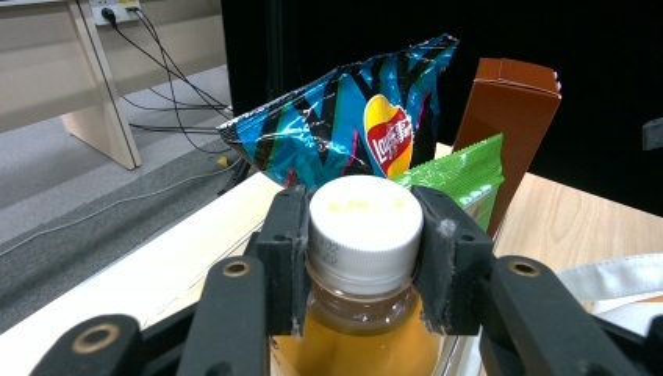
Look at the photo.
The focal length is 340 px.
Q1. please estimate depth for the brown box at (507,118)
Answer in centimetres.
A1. I'd estimate 20.7 centimetres.

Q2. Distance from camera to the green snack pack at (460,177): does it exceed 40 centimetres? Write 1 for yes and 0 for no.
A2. 0

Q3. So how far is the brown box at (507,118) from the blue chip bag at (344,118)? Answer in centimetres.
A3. About 10.3 centimetres apart.

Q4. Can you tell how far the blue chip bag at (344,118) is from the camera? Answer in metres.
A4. Roughly 0.185 metres.

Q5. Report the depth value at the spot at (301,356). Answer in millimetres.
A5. 93 millimetres, roughly.

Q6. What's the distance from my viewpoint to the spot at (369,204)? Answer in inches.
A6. Maybe 3.6 inches.

